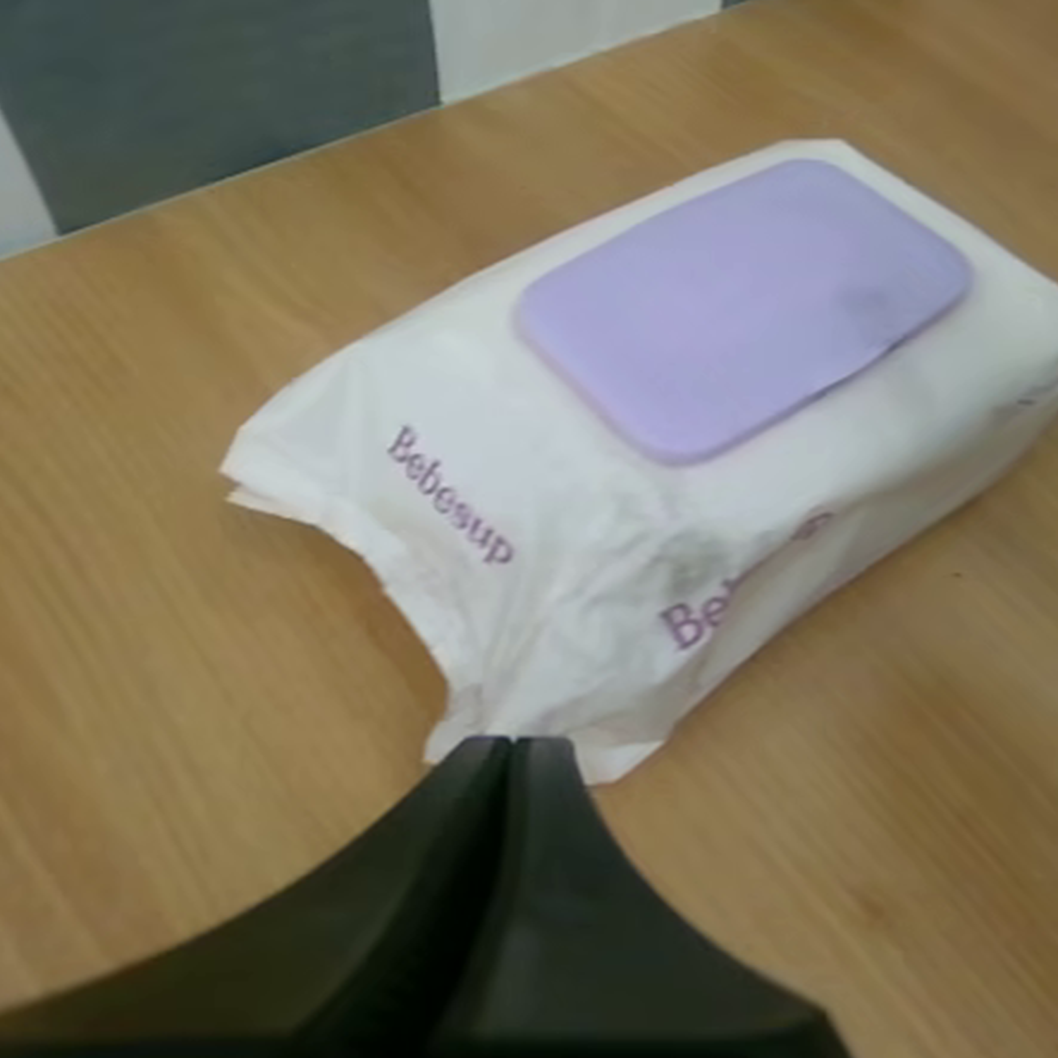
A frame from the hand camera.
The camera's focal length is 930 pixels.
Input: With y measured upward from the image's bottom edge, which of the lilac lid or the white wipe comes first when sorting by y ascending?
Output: the white wipe
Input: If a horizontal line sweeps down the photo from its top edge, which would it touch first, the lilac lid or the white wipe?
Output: the lilac lid
